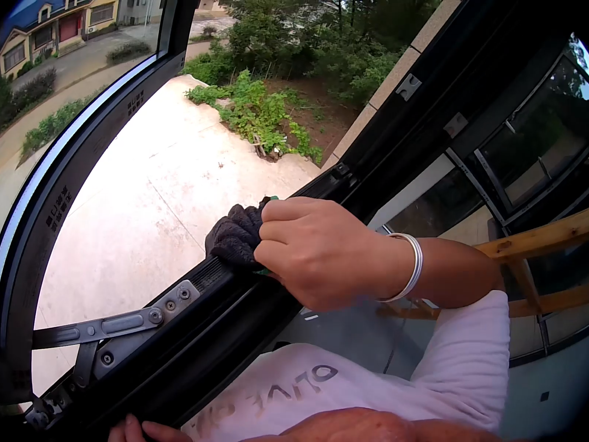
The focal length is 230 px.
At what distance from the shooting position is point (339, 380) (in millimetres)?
203

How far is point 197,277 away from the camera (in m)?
0.20

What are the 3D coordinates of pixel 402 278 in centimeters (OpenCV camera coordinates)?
(9.0, 4.7, 16.7)

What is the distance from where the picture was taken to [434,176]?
2.943 feet

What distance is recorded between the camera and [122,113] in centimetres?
20.5

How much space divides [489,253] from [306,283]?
0.59m

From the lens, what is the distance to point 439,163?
0.85 meters

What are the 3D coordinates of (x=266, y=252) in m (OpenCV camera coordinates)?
(-0.022, 0.024, 0.174)

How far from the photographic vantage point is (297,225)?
0.561 ft

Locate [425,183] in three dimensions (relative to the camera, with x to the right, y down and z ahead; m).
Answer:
(0.625, -0.179, 0.940)

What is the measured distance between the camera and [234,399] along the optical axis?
0.21 metres

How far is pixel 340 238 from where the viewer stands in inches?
6.51

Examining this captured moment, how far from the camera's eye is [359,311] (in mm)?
1842
